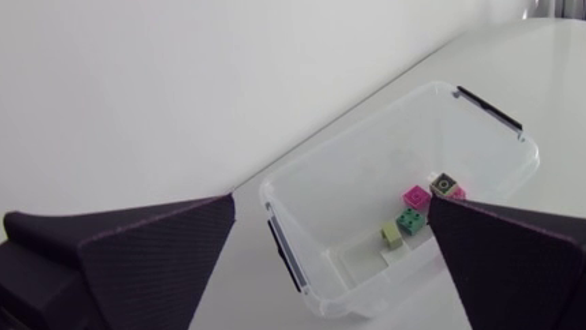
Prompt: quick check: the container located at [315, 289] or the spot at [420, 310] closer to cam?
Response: The container located at [315, 289].

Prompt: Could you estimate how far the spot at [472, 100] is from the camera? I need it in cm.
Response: 32.5 cm.

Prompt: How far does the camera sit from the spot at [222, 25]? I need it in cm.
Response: 47.5 cm.

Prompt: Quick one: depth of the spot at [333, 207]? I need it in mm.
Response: 425 mm.

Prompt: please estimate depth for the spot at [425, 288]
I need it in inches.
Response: 14.8 in.

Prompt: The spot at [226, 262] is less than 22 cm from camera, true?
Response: No.

